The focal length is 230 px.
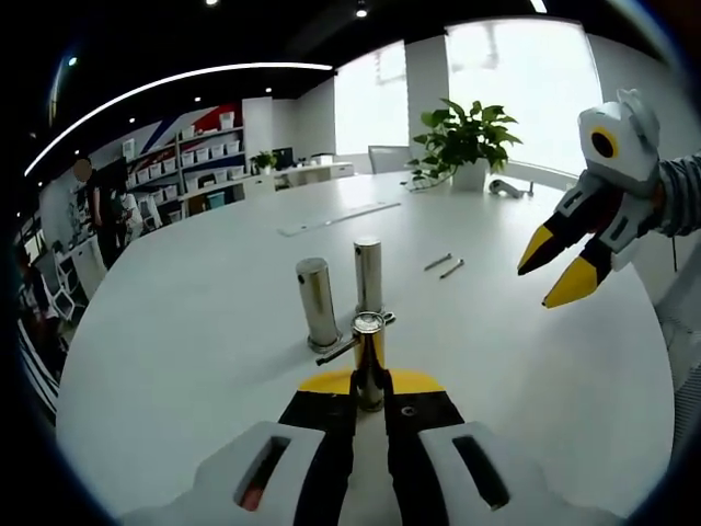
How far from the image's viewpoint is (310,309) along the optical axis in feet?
0.463

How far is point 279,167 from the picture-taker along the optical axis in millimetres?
3154

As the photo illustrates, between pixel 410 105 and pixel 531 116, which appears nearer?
pixel 531 116

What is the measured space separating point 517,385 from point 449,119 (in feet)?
2.938

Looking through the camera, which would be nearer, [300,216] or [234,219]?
[300,216]

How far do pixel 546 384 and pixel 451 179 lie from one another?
87.4 centimetres

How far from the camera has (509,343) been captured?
146 millimetres

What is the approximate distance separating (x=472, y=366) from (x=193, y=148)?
5529 mm

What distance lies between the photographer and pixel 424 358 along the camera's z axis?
0.145 meters

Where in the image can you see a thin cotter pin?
(336, 351)

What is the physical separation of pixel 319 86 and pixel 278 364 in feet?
18.334

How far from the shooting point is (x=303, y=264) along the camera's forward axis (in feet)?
0.441

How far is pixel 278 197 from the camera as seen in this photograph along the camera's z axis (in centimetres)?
75.0

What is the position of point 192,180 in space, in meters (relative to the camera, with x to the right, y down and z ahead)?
(-3.498, -1.790, 3.488)

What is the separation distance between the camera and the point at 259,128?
418.9 centimetres

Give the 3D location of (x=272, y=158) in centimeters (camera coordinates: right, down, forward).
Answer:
(-128.3, -153.2, 278.3)

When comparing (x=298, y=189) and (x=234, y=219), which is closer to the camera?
(x=234, y=219)

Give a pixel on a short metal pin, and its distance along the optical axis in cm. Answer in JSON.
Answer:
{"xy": [368, 353], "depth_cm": 9.4}

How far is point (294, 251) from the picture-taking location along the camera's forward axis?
0.316 metres
